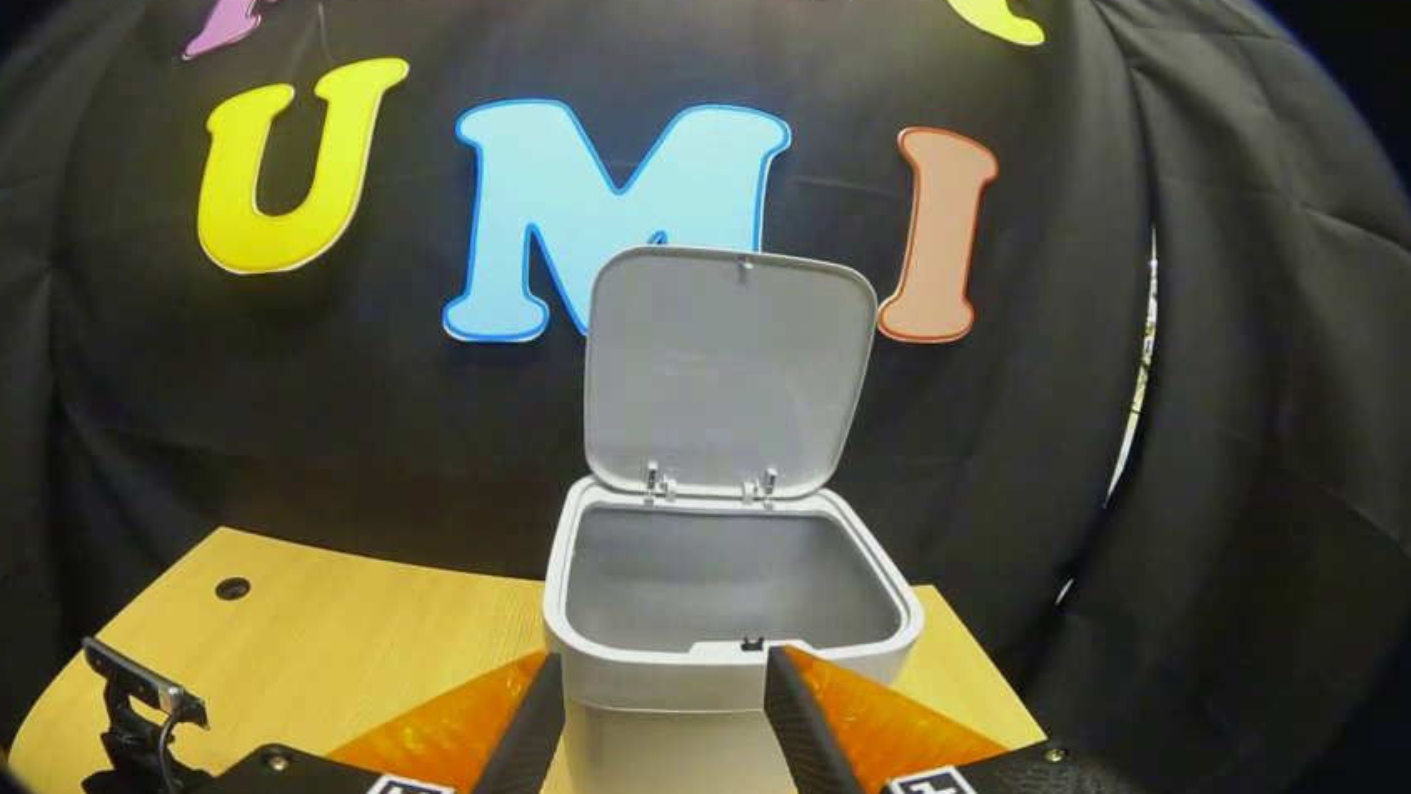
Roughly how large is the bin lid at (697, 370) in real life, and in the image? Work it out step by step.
Actual size ≈ 18.6 cm
Opposite edges: (588, 363), (861, 383)
Apparent size = √((861 − 588)² + (383 − 363)²) = 274 px
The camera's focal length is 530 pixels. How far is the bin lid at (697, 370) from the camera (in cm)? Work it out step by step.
Distance from the camera = focal length × actual size ÷ apparent size = 530 × 18.6 ÷ 274 = 36.0 cm
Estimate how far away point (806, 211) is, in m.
0.504
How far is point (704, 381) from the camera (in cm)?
35.0
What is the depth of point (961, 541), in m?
0.669
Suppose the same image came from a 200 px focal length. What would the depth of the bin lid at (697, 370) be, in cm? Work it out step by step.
Distance from the camera = focal length × actual size ÷ apparent size = 200 × 18.6 ÷ 274 = 13.6 cm
